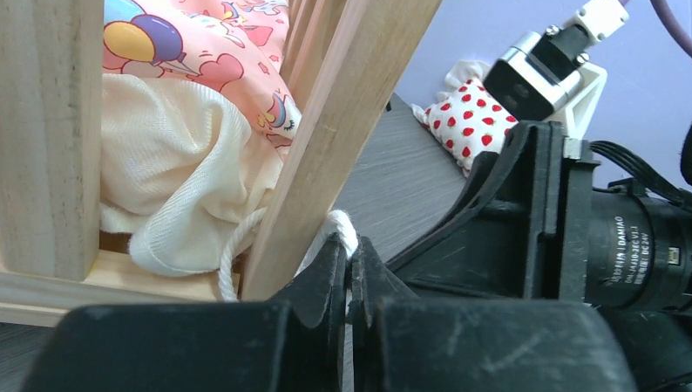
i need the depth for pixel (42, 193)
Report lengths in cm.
11.6cm
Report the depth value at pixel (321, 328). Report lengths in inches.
2.6in
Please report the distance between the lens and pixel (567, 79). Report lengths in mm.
185mm
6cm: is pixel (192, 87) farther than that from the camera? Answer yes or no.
Yes
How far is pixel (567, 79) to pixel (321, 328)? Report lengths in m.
0.184m
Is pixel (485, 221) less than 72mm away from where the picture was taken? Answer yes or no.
No
